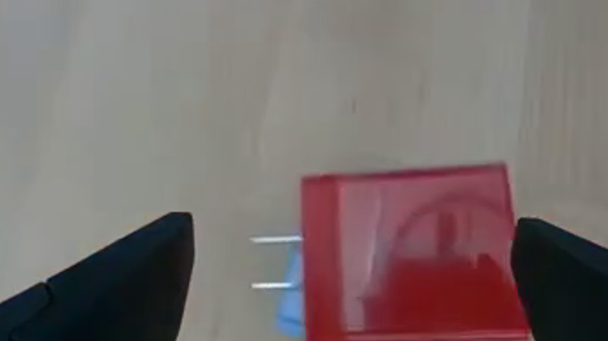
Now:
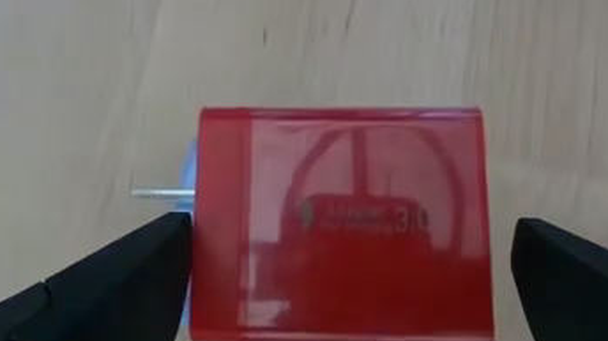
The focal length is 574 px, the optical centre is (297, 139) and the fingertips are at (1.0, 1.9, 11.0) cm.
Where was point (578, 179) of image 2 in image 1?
out of view
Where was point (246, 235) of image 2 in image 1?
[340, 266]
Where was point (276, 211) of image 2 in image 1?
[361, 247]
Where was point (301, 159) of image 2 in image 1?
[377, 209]
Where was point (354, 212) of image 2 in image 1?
[419, 245]
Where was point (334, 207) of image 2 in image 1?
[404, 242]
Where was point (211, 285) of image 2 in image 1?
[317, 303]
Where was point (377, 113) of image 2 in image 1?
[428, 172]
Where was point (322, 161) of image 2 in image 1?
[392, 209]
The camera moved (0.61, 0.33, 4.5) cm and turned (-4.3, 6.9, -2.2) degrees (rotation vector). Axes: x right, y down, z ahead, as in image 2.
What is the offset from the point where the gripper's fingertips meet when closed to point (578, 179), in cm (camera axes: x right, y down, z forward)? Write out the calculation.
Same point in image 1: out of view, so can't triangulate
Estimated depth: about 16.0 cm
Right of the camera = (x - centre x) * depth / focal length = (578 - 297) * 16.0 / 574 = 7.8 cm
Down from the camera = (y - centre y) * depth / focal length = (179 - 139) * 16.0 / 574 = 1.1 cm
Offset = (right, down, depth) - fingertips = (7.8, 1.1, 16.0) - (1.0, 1.9, 11.0) = (6.8, -0.8, 5.0) cm
Between the fingers? no
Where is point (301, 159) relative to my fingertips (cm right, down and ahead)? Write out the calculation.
Same point in image 1: (377, 209)
Lens distortion: small
With the camera's turn undone = (377, 209) rotated by (4.3, -6.9, 2.2) degrees = (305, 167)
Disparity in y = 167 - 159 = 8 px, too small to triangulate
Estimated depth: about 10.8 cm
Right of the camera = (x - centre x) * depth / focal length = (301 - 297) * 10.8 / 574 = 0.1 cm
Down from the camera = (y - centre y) * depth / focal length = (159 - 139) * 10.8 / 574 = 0.4 cm
Offset = (right, down, depth) - fingertips = (0.1, 0.4, 10.8) - (1.0, 1.9, 11.0) = (-0.9, -1.5, -0.2) cm
Between the fingers? maybe
